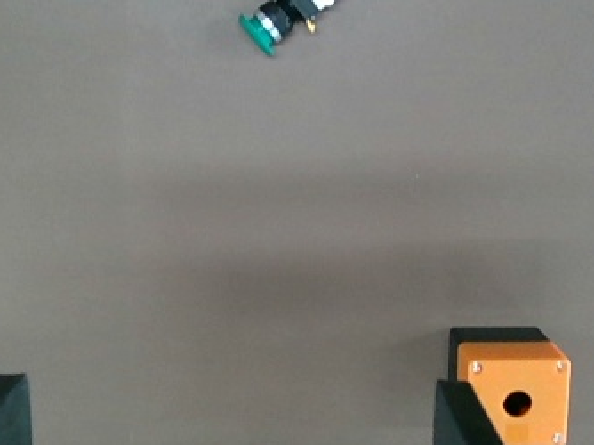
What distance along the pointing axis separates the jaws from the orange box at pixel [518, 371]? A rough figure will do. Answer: Approx. 13 inches.
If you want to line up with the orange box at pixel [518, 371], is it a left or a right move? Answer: right
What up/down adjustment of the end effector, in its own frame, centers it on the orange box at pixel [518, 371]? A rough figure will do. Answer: Down by 6 inches.
